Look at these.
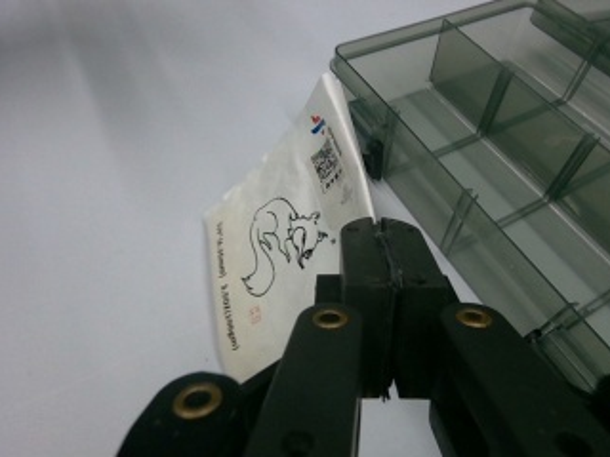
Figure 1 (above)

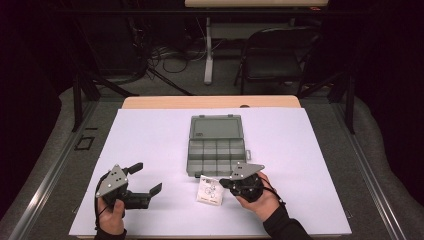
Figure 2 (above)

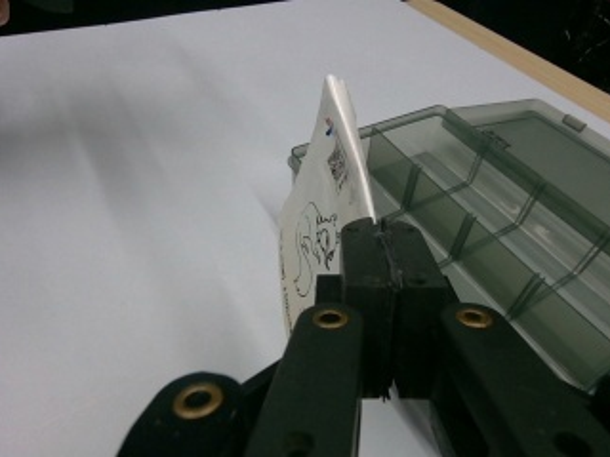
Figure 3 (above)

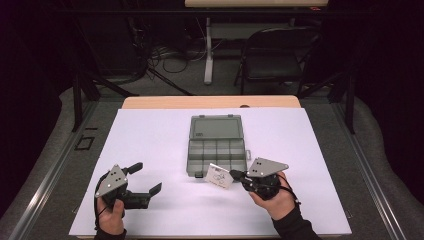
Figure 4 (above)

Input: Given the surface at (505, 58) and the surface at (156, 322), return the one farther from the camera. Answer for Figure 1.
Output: The more distant is the surface at (505, 58).
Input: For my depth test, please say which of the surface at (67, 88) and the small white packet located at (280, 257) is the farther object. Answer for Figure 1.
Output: The surface at (67, 88) is further.
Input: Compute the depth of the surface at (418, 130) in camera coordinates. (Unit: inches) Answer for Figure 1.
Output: I'd say 8.4 inches.
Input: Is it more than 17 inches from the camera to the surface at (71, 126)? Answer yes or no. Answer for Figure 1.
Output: No
